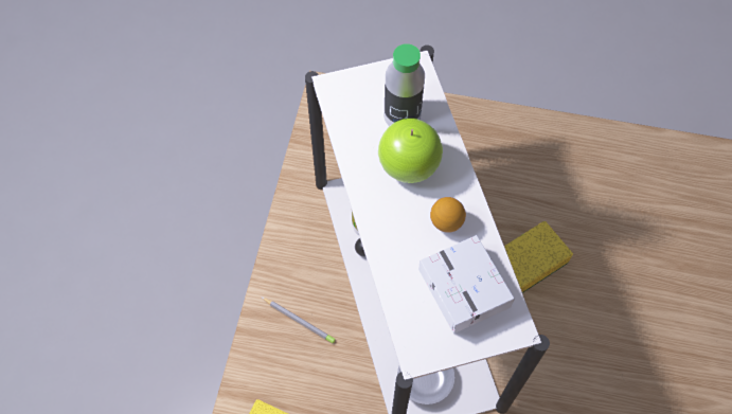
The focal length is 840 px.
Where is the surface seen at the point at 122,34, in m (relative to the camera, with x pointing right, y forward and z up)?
(-0.682, 2.324, 0.483)

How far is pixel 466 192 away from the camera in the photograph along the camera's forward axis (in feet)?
3.174

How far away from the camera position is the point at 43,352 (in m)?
1.905

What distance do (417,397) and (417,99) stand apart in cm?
41.5

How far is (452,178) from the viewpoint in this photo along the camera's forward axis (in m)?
0.976

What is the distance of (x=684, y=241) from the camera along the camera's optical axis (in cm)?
124.9

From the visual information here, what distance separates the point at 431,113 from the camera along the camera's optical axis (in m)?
1.017

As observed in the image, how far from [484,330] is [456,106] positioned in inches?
21.76

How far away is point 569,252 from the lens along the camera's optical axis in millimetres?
1204

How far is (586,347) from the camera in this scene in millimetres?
1174

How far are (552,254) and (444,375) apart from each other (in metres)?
0.235

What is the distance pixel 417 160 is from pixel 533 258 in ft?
1.169

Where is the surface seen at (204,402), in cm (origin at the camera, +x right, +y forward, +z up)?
(-35.8, 185.4, -43.6)

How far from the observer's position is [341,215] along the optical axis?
125.9 cm

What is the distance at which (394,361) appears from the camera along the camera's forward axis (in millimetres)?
1157

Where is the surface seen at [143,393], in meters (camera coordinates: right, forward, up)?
(-0.498, 1.863, -0.417)
